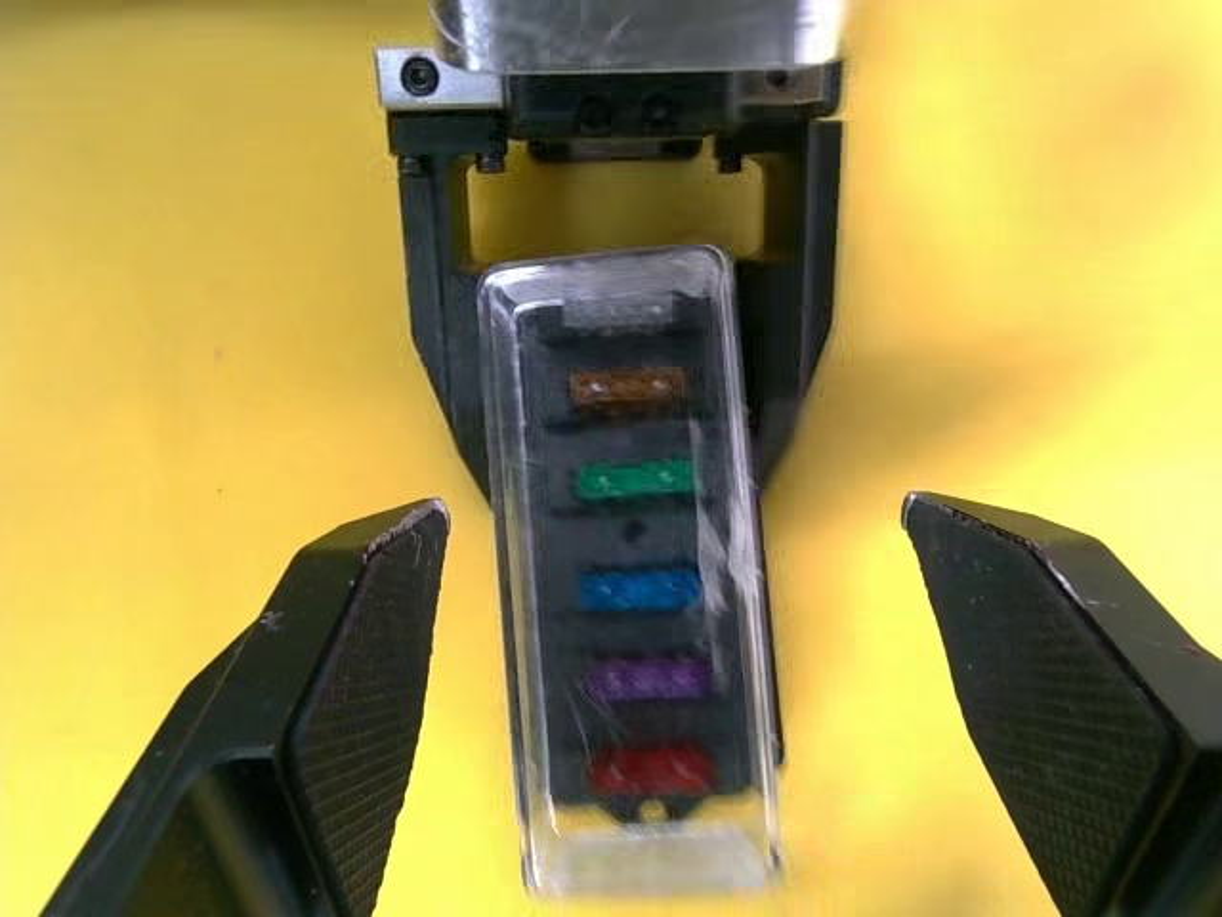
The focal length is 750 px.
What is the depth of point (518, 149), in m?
0.163
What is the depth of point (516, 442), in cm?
12.5
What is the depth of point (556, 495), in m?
0.125
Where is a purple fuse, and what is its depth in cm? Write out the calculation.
Pixel: (617, 679)
Endpoints: (587, 681), (711, 681)
Size in pixels = 711 - 587 = 124 px
True size ≈ 2.0 cm
Distance from the camera = focal length * true size / size in pixels = 750 * 2.0 / 124 = 12.1 cm
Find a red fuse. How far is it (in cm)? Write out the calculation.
Pixel: (680, 768)
Endpoints: (590, 773), (710, 769)
Size in pixels = sqrt((710 - 590)^2 + (773 - 769)^2) = 120 px
True size ≈ 2.0 cm
Distance from the camera = focal length * true size / size in pixels = 750 * 2.0 / 120 = 12.5 cm
